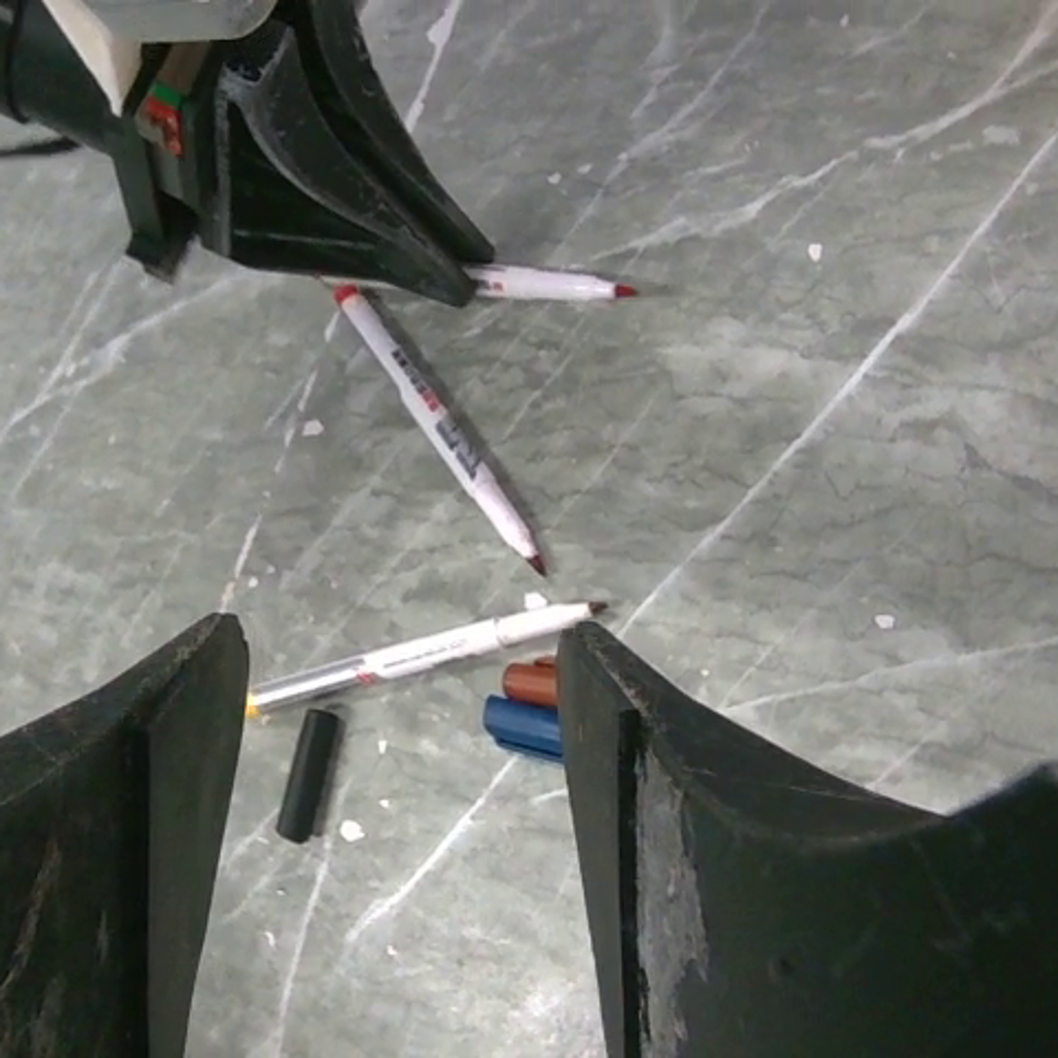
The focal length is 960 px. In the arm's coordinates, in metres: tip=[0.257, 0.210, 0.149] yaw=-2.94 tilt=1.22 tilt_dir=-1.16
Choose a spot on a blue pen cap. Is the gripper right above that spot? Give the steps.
Blue pen cap: pixel (521, 726)
Going straight down, the gripper lands at: (664, 719)
Error right in the picture ≈ -0.039 m
Error up in the picture ≈ 0.000 m
Picture right, in the arm's axes = (cos(yaw), sin(yaw)) = (cos(-2.94), sin(-2.94)) = (-0.980, -0.200)
Picture up, in the arm's axes = (-sin(yaw), cos(yaw)) = (0.200, -0.980)
Move = error right × picture right + error up × picture up = -0.039 × (-0.980, -0.200) + 0.000 × (0.200, -0.980) = (0.038, 0.008) m
Target = tip + move = (0.257, 0.210) + (0.038, 0.008) = (0.295, 0.218) m
Length of the move = √(0.038² + 0.008²) = 0.039 m
Lined up (within 0.02 m)? 0.039 ≥ 0.02, so no
